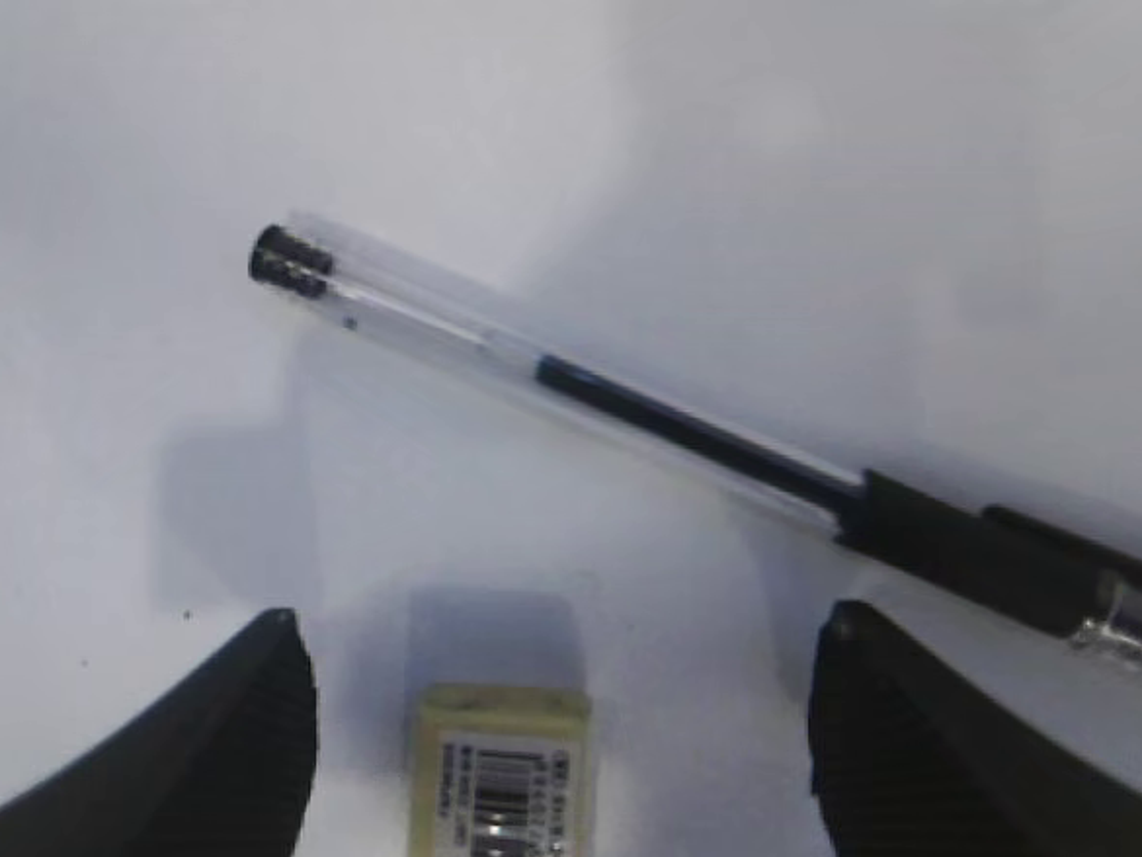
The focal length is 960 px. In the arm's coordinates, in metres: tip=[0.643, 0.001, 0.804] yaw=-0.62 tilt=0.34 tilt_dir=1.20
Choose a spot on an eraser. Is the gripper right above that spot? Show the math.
Eraser: pixel (498, 809)
Spot straight below the gripper: (559, 613)
Offset right in the picture ≈ -0.007 m
Offset up in the picture ≈ -0.021 m
Picture right, in the arm's axes = (cos(yaw), sin(yaw)) = (cos(-0.62), sin(-0.62)) = (0.814, -0.581)
Picture up, in the arm's axes = (-sin(yaw), cos(yaw)) = (0.581, 0.814)
Move = offset right × picture right + offset up × picture up = -0.007 × (0.814, -0.581) + (-0.021) × (0.581, 0.814) = (-0.018, -0.013) m
New position = tip + move = (0.643, 0.001) + (-0.018, -0.013) = (0.625, -0.012) m
Length of the move = √((-0.018)² + (-0.013)²) = 0.022 m
Lined up (within 0.02 m)? 0.022 ≥ 0.02, so no
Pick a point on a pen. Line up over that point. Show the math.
Pen: pixel (717, 440)
Spot straight below the gripper: (559, 613)
Offset right in the picture ≈ 0.020 m
Offset up in the picture ≈ 0.024 m
Picture right, in the arm's axes = (cos(yaw), sin(yaw)) = (cos(-0.62), sin(-0.62)) = (0.814, -0.581)
Picture up, in the arm's axes = (-sin(yaw), cos(yaw)) = (0.581, 0.814)
Move = offset right × picture right + offset up × picture up = 0.020 × (0.814, -0.581) + 0.024 × (0.581, 0.814) = (0.030, 0.008) m
New position = tip + move = (0.643, 0.001) + (0.030, 0.008) = (0.673, 0.009) m
Length of the move = √(0.030² + 0.008²) = 0.031 m
Lined up to begin with (within 0.02 m)? 0.031 ≥ 0.02, so no
